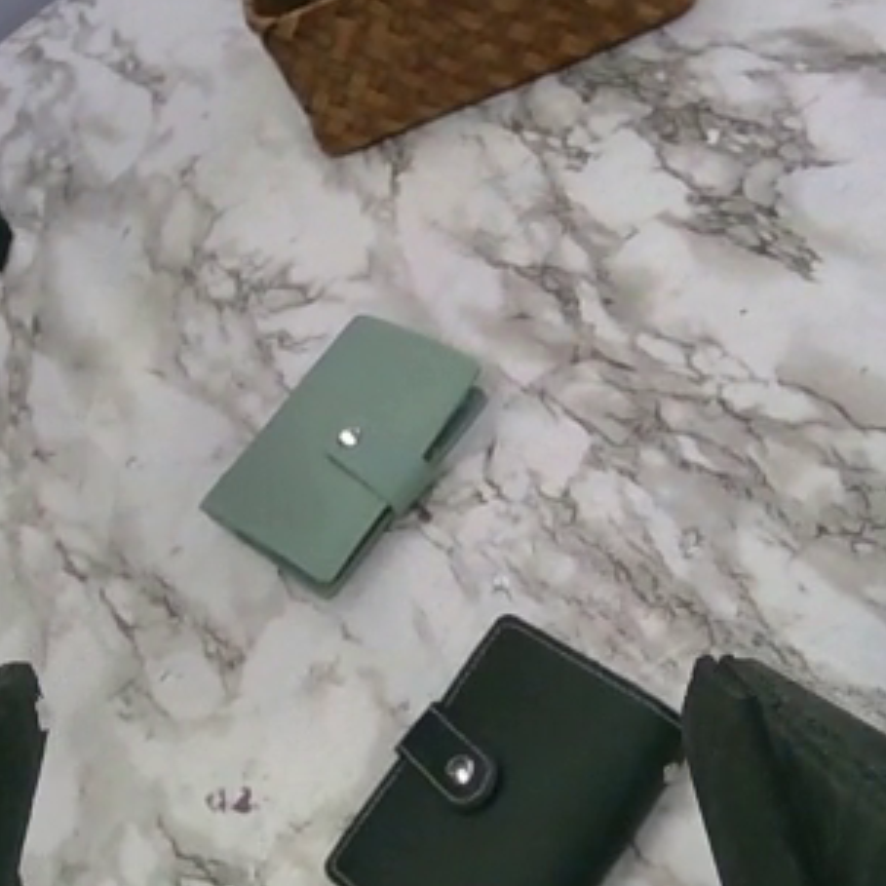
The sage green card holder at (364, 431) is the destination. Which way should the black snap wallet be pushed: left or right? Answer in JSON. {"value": "left"}
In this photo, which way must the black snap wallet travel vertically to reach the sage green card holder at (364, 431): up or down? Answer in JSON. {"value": "up"}
